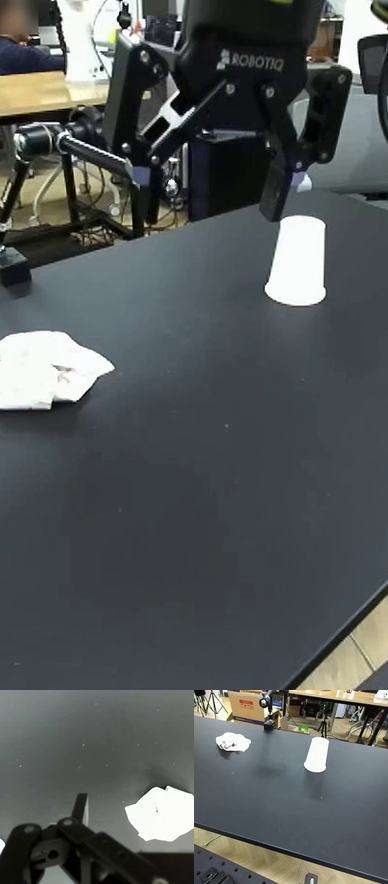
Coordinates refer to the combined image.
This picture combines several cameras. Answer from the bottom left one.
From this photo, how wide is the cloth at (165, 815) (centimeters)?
Looks like 14.6 centimeters.
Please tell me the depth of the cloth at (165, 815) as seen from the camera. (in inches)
Looks like 18.2 inches.
